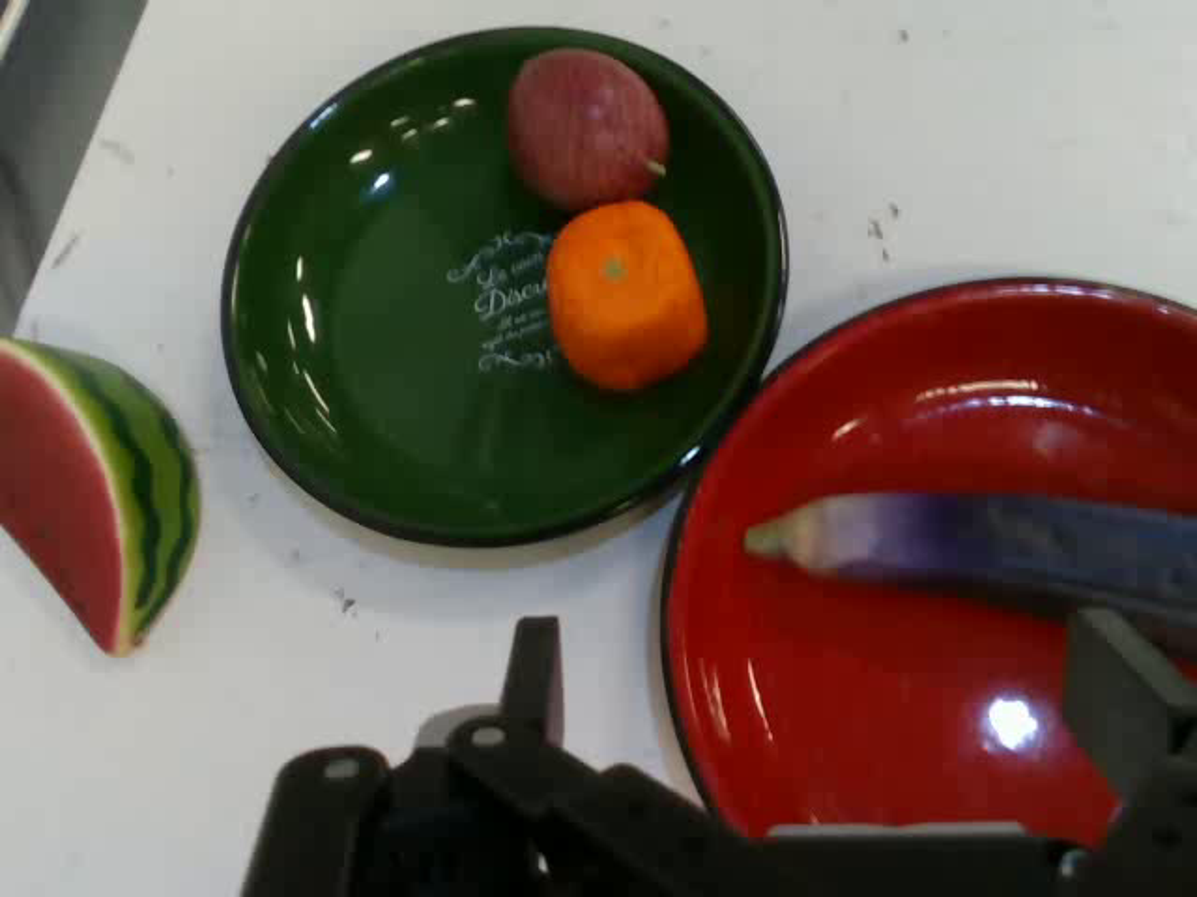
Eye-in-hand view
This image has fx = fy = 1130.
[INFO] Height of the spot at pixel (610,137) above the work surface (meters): 0.050
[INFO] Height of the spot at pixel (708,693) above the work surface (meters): 0.016
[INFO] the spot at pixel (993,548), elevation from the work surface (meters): 0.032
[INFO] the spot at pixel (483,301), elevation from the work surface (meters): 0.000
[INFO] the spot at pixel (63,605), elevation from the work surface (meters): 0.000
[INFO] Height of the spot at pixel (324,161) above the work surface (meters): 0.021
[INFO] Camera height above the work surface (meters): 0.409
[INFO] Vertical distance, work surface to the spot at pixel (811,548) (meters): 0.024
